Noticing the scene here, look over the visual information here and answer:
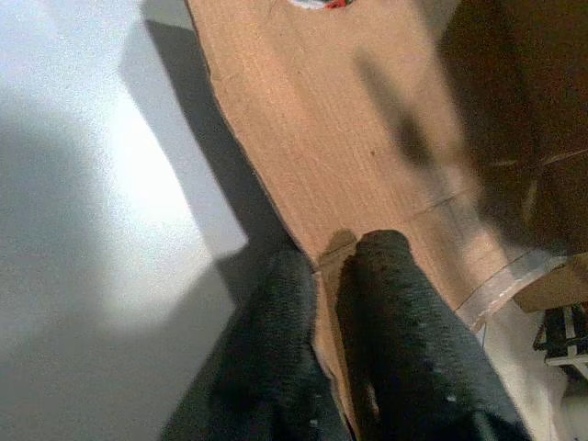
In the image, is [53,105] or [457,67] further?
[457,67]

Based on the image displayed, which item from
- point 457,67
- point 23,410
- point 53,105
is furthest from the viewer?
point 457,67

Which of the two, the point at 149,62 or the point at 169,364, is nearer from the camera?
the point at 169,364

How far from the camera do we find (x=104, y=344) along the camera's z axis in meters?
0.075

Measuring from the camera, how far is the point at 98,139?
8.8 centimetres

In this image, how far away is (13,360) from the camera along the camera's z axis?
66 millimetres

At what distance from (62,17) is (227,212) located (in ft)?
0.209

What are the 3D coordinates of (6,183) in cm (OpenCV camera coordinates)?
(-5.8, -0.7, 7.4)

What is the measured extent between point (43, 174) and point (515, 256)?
0.164 m

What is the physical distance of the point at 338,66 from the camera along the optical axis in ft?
0.439

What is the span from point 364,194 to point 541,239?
9.6 cm

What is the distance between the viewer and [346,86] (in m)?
0.134

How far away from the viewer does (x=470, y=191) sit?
0.511 ft

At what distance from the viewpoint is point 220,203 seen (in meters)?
0.099

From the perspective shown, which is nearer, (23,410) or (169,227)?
(23,410)

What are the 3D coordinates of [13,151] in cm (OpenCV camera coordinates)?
(-5.9, -1.4, 7.7)

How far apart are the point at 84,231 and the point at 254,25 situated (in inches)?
3.02

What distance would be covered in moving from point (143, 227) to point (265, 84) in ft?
0.177

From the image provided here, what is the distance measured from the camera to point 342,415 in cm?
6.9

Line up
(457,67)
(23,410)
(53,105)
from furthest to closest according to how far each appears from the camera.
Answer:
(457,67)
(53,105)
(23,410)

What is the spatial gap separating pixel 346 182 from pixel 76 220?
77mm

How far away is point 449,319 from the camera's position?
63 mm

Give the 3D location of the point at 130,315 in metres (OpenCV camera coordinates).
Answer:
(-0.036, 0.020, 0.079)
